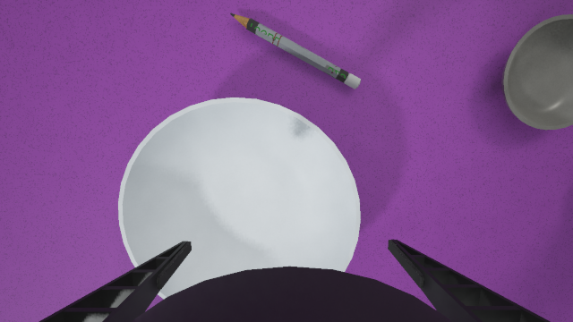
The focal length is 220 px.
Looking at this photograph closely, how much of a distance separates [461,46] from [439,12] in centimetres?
3.3

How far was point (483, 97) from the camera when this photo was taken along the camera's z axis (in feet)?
0.605

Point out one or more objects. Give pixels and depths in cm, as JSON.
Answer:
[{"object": "pencil", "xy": [298, 51], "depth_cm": 17.1}, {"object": "bowl", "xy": [238, 193], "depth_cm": 19.2}]

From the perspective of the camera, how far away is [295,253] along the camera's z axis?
19.3cm

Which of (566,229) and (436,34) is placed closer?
(436,34)

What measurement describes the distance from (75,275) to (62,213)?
6.2 cm

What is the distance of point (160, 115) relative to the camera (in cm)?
18.6

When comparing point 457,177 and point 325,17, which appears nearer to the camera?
point 325,17

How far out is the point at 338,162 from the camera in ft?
0.507

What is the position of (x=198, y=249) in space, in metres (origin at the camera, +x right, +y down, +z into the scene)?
(-0.077, 0.077, 0.193)

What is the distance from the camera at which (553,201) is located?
199mm

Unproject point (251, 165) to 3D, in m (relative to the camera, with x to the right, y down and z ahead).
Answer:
(-0.030, 0.004, 0.189)

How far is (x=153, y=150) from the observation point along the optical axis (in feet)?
0.517

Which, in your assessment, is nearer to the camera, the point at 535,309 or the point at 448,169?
the point at 448,169

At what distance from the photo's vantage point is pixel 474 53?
179 mm

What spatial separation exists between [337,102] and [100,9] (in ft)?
0.659

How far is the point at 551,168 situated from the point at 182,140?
31.3 cm

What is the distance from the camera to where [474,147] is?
19.1cm
